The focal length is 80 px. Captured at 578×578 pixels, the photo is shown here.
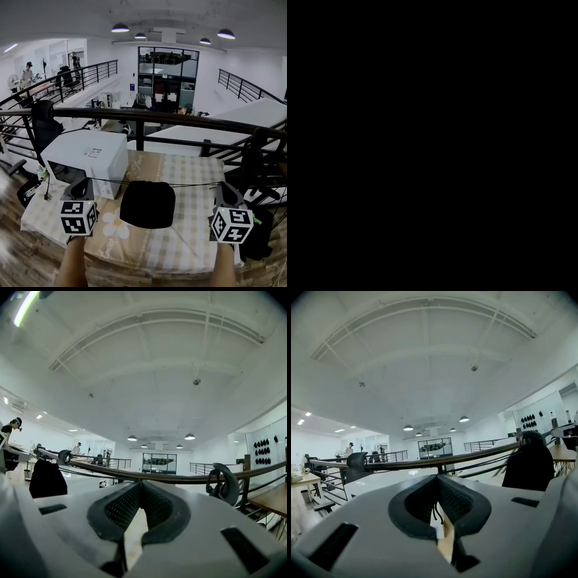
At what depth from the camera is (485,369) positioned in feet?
7.420

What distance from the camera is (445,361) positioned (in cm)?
205.7

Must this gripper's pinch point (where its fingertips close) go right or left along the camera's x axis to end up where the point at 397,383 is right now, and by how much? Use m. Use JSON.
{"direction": "left", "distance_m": 1.293}

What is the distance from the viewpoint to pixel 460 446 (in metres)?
7.316

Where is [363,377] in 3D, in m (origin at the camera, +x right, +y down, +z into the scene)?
(-2.184, -1.755, 1.849)

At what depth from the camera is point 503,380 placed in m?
2.295

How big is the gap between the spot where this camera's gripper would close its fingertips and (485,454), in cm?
88.9

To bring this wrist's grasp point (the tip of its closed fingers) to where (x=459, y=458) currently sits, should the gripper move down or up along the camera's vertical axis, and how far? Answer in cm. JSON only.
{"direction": "down", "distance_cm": 18.4}

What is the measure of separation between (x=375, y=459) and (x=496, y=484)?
17.771ft

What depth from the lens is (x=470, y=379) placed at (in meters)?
2.754

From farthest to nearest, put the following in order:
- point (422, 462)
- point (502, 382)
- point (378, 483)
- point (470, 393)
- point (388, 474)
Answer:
point (470, 393)
point (502, 382)
point (422, 462)
point (388, 474)
point (378, 483)

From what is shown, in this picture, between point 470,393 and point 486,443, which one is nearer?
point 470,393

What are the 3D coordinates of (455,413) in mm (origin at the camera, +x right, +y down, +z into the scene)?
(1374, -1376, 5357)

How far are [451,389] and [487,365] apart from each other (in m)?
1.647

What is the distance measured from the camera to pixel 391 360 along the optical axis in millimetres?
1726

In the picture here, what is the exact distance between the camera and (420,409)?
4384 mm

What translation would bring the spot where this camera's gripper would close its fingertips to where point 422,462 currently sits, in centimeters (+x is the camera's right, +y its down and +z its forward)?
(-12.4, 22.3, 68.4)

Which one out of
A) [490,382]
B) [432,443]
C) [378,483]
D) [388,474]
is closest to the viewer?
[378,483]

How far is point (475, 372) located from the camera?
7.969 ft

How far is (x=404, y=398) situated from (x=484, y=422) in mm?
4507

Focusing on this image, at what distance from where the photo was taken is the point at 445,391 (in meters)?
3.358

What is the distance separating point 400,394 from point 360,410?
162.3 cm

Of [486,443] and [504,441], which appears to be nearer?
[504,441]

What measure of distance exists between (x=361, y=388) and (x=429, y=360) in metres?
2.403

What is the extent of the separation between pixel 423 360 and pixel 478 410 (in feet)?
13.019

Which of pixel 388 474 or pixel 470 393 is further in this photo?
pixel 470 393

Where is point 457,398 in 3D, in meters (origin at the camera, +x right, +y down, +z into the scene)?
(1.143, -1.779, 3.896)
